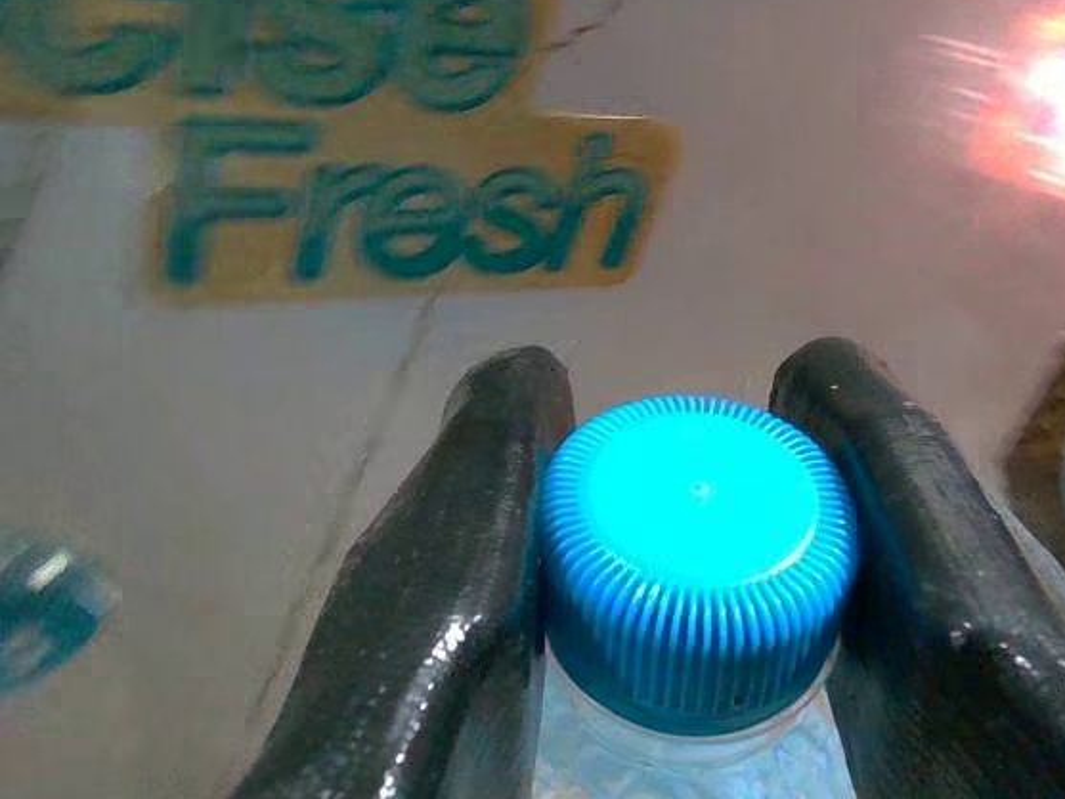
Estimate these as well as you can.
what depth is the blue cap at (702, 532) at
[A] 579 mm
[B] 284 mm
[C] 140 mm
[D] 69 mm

[D] 69 mm

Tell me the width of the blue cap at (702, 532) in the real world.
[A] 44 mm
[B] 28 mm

[B] 28 mm

